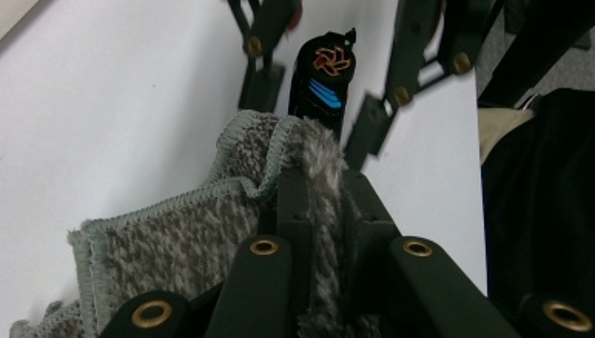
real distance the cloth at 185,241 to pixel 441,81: 0.104m
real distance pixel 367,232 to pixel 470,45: 0.081m
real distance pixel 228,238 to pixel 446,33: 0.103m
